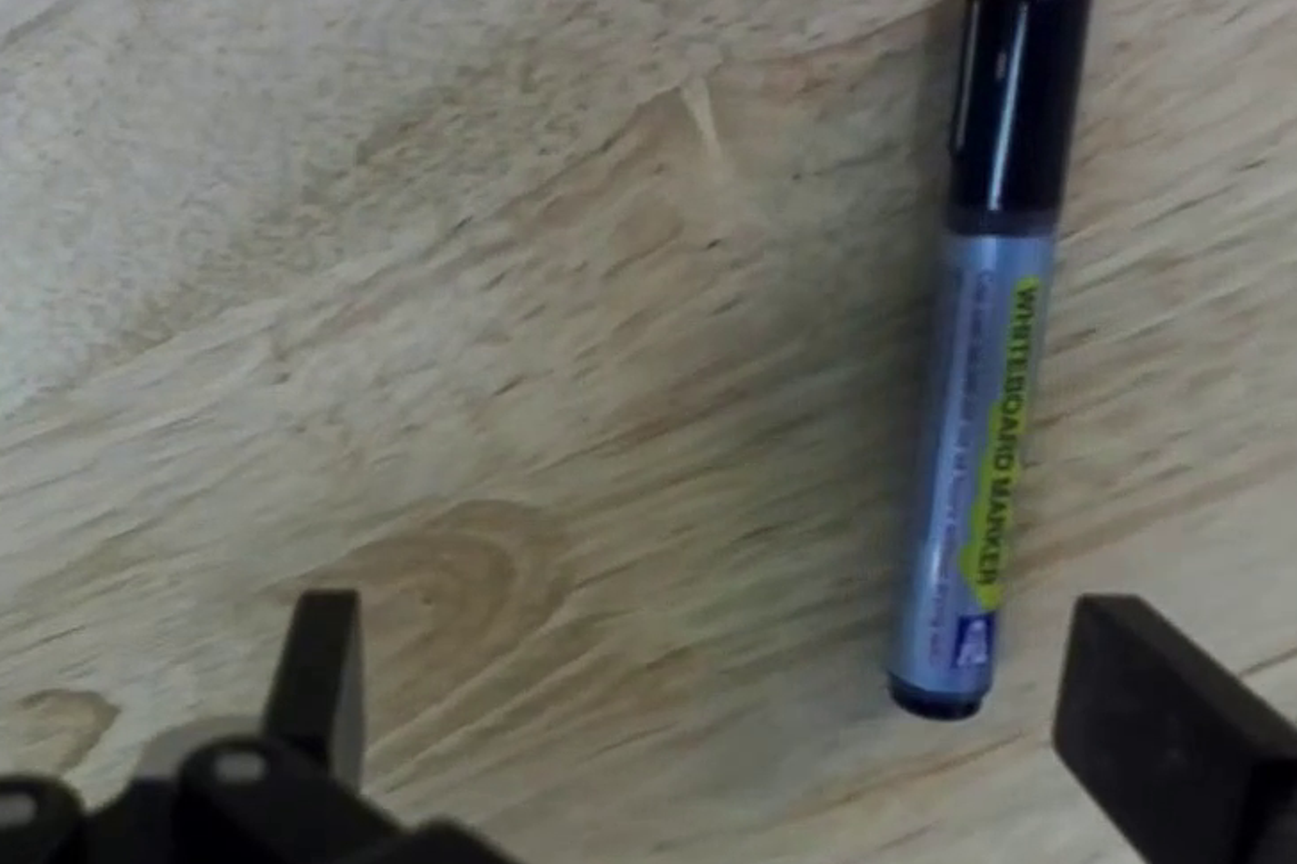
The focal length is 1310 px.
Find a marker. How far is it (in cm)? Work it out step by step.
Position in the image: (1018, 29)
Endpoints: (934, 334), (1042, 349)
Apparent size = √((1042 − 934)² + (349 − 334)²) = 109 px
Real size ≈ 1.7 cm
Depth = focal length × real size ÷ apparent size = 1310 × 1.7 ÷ 109 = 20.4 cm
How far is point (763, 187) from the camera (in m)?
0.219
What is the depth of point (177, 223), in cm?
22.3
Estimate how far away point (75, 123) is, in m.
0.217
